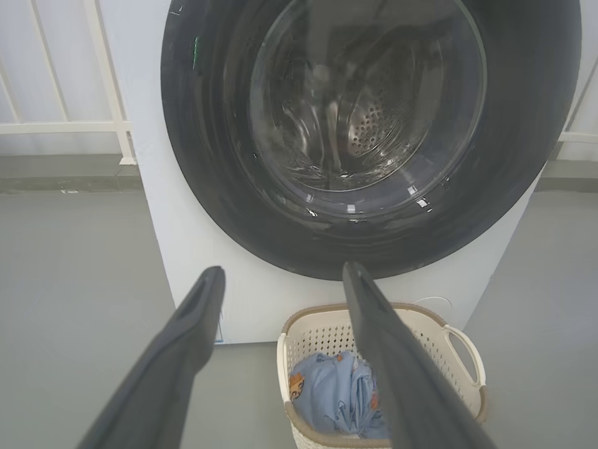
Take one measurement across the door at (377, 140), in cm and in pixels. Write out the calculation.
Actual size ≈ 48.9 cm
Opposite edges: (170, 140), (557, 140)
Size in the image = 557 - 170 = 387 px
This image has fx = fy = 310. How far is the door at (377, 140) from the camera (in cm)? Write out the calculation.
Depth = focal length × actual size / size in the image = 310 × 48.9 / 387 = 39.2 cm
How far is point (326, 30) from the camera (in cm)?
35.9
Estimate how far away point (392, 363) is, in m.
0.072
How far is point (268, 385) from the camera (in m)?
0.576
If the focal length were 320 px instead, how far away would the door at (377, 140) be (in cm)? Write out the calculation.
Depth = focal length × actual size / size in the image = 320 × 48.9 / 387 = 40.4 cm
